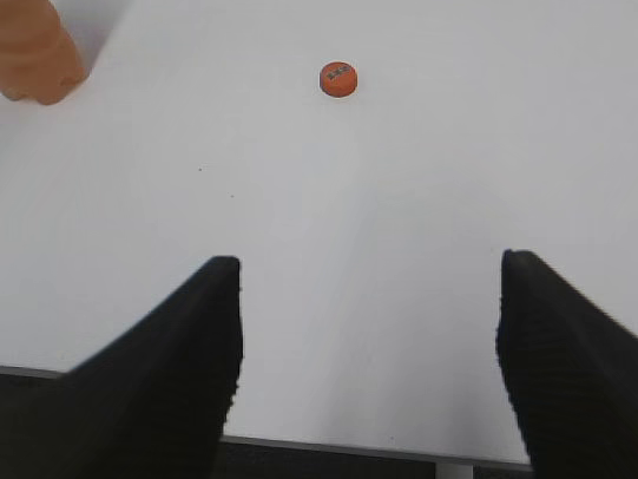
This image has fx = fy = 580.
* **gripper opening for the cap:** 29 millimeters
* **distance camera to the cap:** 451 millimeters
